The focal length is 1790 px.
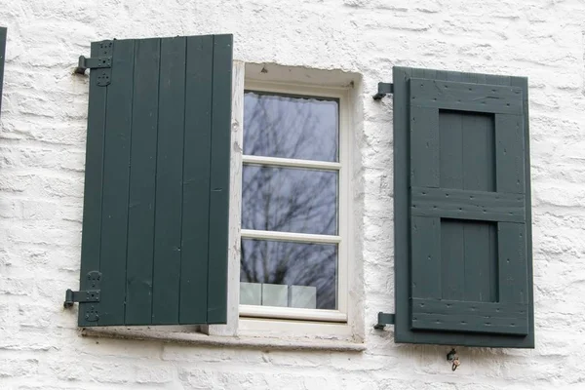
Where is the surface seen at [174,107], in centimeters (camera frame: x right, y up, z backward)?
(-50, 37, -762)

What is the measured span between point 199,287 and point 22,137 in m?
1.03

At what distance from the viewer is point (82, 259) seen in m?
7.41

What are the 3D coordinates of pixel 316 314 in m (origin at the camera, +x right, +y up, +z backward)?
(0.11, -0.53, -7.91)

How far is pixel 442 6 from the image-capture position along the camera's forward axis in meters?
8.28

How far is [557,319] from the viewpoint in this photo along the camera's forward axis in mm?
7858

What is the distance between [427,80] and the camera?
7.96 meters

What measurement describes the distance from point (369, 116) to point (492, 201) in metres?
0.69

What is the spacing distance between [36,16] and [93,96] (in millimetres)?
489

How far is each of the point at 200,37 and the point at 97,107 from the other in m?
0.54

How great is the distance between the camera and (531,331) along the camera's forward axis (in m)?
7.68

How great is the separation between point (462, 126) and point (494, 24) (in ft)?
2.06

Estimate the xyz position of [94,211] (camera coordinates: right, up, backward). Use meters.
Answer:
(-0.83, -0.07, -7.48)

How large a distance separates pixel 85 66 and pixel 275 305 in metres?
1.35

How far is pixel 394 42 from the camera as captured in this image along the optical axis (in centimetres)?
816

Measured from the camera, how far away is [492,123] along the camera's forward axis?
26.1 ft

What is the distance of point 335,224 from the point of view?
8.11 meters

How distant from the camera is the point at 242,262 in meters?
7.95
